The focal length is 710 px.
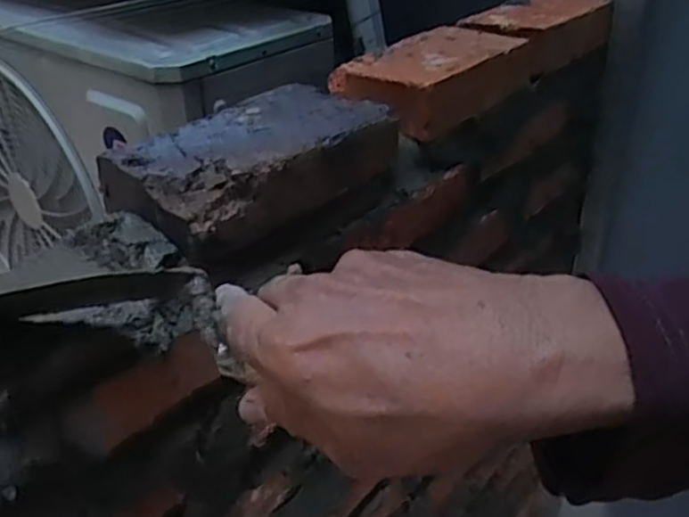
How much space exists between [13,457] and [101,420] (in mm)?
51

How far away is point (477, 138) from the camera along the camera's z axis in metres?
0.610

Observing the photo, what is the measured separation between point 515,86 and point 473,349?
479 millimetres

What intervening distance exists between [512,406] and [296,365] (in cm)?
7.3

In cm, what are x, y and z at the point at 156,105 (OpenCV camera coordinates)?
(-19.8, -16.1, 74.9)

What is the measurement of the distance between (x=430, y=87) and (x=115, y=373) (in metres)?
0.302

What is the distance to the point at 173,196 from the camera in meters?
0.403

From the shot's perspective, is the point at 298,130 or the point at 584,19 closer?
the point at 298,130

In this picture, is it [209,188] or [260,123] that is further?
[260,123]

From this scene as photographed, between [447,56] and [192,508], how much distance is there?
15.66 inches

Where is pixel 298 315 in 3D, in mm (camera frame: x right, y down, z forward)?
(-16, 20, 251)

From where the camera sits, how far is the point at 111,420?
382mm

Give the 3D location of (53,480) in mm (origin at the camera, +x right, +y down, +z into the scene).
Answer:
(-146, 111, 357)

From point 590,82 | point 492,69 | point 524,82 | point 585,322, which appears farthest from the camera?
point 590,82

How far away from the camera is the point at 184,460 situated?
0.432 meters

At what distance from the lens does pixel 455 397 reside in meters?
0.224

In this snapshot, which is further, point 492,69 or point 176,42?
point 176,42

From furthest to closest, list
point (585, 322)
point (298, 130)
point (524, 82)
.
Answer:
point (524, 82)
point (298, 130)
point (585, 322)

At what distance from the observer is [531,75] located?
672mm

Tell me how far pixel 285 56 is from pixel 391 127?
38.4 cm

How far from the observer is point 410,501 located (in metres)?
0.742

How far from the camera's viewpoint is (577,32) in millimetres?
704

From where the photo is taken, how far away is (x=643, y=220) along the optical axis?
0.749 metres
